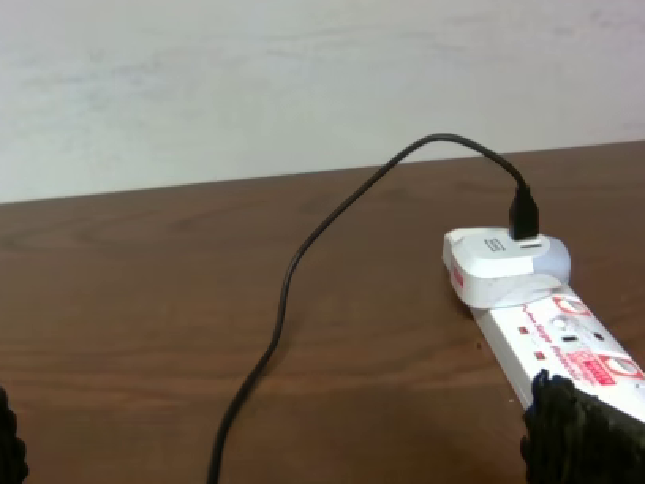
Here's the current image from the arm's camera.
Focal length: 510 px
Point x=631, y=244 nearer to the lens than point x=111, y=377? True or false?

false

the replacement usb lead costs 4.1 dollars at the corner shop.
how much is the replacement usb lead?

4.1 dollars

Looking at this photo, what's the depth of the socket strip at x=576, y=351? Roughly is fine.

It's 30 centimetres away.

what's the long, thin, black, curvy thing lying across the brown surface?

cable

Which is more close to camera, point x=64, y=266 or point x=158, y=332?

It looks like point x=158, y=332 is nearer.

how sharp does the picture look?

it's a bit soft and grainy, with the small print hard to read.

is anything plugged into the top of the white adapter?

yes, a black connector is plugged into it.

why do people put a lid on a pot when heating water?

it traps the heat so the water boils faster.

